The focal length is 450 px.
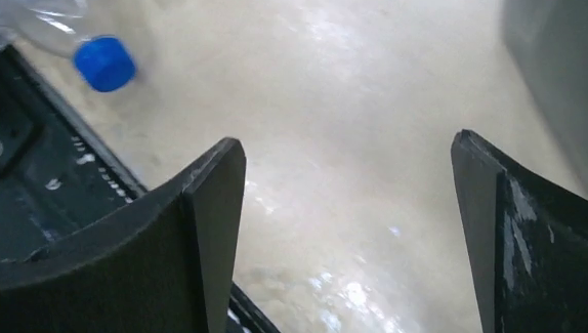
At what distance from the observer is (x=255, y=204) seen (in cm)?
30.4

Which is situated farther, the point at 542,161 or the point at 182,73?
the point at 182,73

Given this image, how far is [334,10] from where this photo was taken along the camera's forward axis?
0.34 meters

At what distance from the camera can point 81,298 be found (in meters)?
0.07

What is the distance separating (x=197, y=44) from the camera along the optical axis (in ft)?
1.22

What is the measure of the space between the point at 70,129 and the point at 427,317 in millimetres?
307

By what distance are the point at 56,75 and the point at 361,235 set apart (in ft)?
0.98

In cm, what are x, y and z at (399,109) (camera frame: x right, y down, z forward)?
(7.2, -3.9, 29.9)

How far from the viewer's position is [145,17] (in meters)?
0.40

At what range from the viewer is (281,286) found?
27.9 cm

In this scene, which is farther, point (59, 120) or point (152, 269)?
point (59, 120)

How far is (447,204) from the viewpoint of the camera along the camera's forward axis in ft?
0.87

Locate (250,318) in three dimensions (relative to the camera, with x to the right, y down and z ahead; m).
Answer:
(-0.026, 0.094, 0.277)

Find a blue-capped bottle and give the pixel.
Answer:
(56, 10)

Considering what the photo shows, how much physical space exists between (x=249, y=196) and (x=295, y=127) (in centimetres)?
5.8

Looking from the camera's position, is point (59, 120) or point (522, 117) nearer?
point (522, 117)

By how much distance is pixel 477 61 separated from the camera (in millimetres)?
294

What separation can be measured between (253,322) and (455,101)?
0.19 meters
